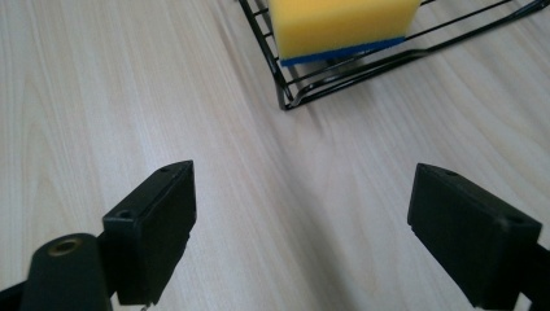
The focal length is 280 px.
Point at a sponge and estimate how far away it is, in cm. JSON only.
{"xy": [326, 29], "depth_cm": 13.5}
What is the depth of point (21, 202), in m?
0.187
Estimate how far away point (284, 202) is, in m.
0.172
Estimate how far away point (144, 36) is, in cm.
21.8
